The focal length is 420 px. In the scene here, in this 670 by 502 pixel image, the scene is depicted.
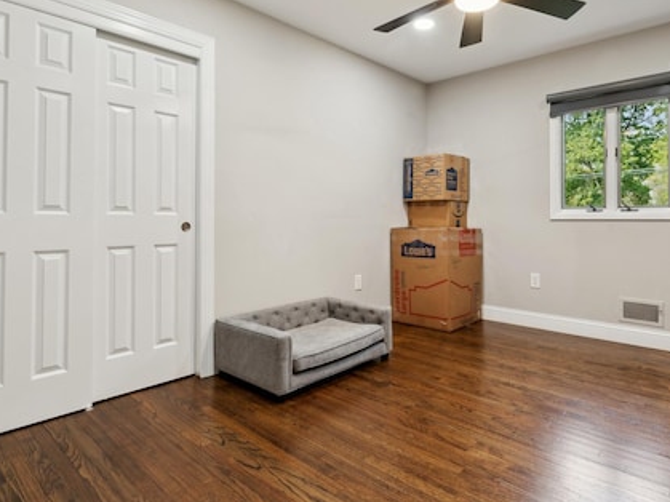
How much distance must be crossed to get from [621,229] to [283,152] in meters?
2.90

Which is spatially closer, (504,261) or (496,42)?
(496,42)

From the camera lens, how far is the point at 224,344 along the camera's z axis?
284cm

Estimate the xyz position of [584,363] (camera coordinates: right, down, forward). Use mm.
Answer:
(1826, 815, 3000)

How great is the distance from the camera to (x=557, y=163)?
3.77m

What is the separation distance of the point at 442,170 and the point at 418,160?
0.97ft

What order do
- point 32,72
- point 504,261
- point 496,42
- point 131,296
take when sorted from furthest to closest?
point 504,261
point 496,42
point 131,296
point 32,72

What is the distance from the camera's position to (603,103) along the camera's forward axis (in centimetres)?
343

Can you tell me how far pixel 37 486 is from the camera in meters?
1.78

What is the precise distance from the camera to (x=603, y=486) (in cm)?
163

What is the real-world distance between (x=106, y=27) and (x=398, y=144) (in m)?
2.81

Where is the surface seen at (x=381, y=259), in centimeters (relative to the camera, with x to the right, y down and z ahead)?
(49, 8, 426)

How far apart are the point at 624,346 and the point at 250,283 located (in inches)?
121

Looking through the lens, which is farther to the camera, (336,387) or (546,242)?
(546,242)

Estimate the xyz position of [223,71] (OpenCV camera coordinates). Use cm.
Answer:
(-76, -125, 291)

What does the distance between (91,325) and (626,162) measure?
4.13 m

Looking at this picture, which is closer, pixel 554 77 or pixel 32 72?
pixel 32 72

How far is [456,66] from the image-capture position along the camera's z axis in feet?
13.4

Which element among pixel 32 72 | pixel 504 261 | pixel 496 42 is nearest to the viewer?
pixel 32 72

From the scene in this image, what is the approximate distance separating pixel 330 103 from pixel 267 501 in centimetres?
303

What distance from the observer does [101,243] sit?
248 centimetres

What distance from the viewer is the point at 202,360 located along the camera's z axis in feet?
9.47

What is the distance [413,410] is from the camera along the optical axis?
2.35 m
